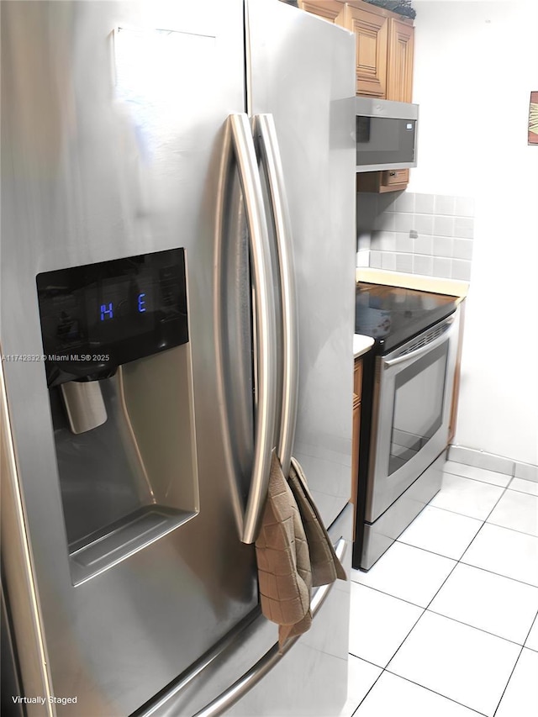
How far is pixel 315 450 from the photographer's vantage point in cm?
128

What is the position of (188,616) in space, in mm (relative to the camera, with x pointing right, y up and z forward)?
(-126, -404, 1021)

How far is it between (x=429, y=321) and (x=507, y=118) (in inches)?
39.1

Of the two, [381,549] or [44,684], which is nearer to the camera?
[44,684]

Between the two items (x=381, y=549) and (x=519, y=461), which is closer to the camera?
(x=381, y=549)

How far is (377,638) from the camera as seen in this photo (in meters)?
2.13

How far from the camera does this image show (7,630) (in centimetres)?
79

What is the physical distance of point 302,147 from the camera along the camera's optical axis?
1.09 m

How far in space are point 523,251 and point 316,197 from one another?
6.68ft

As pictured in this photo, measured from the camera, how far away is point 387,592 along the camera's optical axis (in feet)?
7.74

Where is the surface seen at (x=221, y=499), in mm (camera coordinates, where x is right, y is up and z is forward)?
(-76, -225, 1037)

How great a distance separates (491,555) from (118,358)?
2.18 metres

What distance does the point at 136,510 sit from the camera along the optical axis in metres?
0.99

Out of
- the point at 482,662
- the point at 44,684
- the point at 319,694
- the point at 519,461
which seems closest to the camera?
the point at 44,684

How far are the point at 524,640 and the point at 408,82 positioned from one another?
228cm

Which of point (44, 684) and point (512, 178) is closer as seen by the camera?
point (44, 684)

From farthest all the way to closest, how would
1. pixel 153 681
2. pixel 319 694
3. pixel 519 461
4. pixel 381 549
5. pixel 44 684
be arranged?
1. pixel 519 461
2. pixel 381 549
3. pixel 319 694
4. pixel 153 681
5. pixel 44 684

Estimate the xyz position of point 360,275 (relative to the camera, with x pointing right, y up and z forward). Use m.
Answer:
(0.45, 0.41, 3.25)

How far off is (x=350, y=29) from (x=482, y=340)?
1516 millimetres

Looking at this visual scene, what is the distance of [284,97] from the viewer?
3.36 ft

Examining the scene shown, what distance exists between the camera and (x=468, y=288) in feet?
10.0

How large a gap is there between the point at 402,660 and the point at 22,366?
5.84ft

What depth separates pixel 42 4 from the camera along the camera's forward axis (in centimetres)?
65
